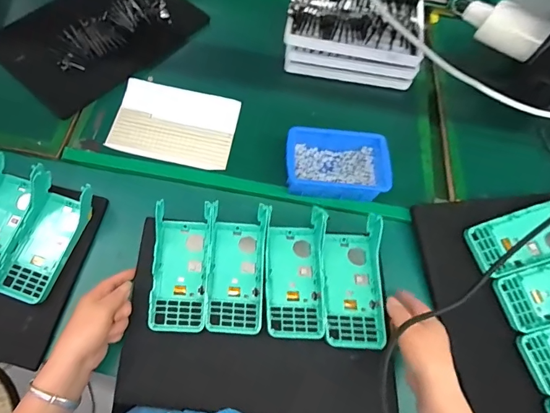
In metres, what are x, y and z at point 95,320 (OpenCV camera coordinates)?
(-0.209, 0.132, 0.409)

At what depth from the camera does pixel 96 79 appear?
2.004ft

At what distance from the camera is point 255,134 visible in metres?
0.62

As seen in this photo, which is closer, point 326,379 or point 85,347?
point 85,347

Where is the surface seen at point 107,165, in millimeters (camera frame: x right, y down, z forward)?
(-266, -66, 558)

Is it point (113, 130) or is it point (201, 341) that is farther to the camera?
point (113, 130)

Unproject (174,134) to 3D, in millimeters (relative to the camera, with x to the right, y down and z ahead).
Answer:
(-170, -121, 604)

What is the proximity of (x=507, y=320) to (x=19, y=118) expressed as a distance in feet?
3.43

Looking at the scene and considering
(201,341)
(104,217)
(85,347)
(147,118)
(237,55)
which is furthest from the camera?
(237,55)

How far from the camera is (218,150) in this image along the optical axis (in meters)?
0.59

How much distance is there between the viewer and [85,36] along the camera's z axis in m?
0.63

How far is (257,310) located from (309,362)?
0.10 metres

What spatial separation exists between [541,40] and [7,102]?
1.05 m

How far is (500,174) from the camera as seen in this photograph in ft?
2.51

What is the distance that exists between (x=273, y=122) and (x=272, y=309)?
0.31 metres

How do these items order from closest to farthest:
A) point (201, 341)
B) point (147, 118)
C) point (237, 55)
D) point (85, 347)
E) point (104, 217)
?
point (85, 347), point (201, 341), point (104, 217), point (147, 118), point (237, 55)

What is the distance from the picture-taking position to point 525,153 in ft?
2.42

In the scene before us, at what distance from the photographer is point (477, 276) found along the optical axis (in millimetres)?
572

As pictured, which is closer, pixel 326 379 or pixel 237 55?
pixel 326 379

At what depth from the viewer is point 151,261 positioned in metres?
0.49

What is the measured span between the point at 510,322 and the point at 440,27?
57.5 centimetres

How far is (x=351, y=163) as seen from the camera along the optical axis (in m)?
0.61

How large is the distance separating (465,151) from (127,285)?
2.206ft
